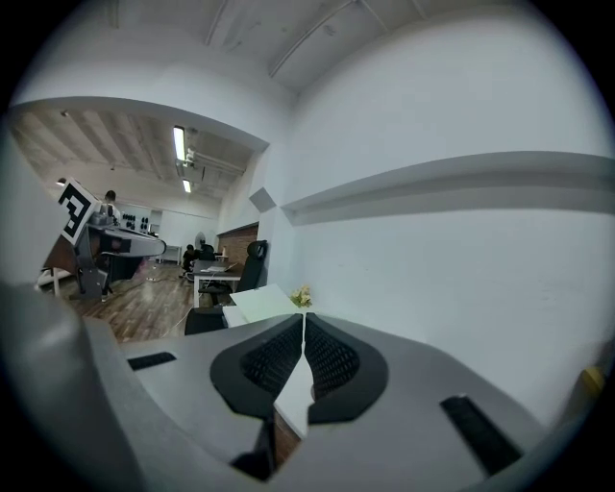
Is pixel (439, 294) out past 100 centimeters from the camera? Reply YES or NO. NO
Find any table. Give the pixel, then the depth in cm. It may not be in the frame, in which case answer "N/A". (258, 305), 56.6 centimeters
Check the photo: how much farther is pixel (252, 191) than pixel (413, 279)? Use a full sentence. Depth-wise, pixel (252, 191) exceeds pixel (413, 279) by 83.8 centimeters.
